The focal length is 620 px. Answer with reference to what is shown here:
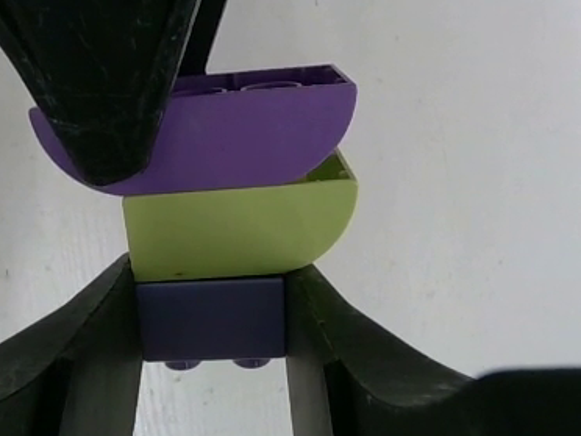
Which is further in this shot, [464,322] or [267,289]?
[464,322]

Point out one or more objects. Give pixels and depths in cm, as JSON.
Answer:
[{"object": "small dark purple brick", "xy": [211, 319], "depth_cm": 13.3}, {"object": "yellow-green curved brick", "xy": [235, 222], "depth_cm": 12.7}, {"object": "purple curved brick", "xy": [250, 136], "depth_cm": 12.1}]

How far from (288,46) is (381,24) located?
0.247 ft

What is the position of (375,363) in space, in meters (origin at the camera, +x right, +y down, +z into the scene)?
(0.011, 0.019, 0.083)

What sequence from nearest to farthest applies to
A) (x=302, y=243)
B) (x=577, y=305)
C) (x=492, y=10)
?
(x=302, y=243) → (x=492, y=10) → (x=577, y=305)

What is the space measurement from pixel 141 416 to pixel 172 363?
200 mm

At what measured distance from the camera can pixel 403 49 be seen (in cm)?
41.4

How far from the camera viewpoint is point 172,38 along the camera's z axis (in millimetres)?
103

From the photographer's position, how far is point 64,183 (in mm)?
301

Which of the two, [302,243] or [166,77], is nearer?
[166,77]

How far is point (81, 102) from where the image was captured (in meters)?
0.10

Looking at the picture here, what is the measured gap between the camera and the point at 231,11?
351 mm

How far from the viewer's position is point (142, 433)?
31.8 cm

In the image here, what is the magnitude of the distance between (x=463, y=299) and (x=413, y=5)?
202mm

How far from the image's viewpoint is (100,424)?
0.312 feet

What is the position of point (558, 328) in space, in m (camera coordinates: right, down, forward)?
(0.197, 0.082, 0.479)

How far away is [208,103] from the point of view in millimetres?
118
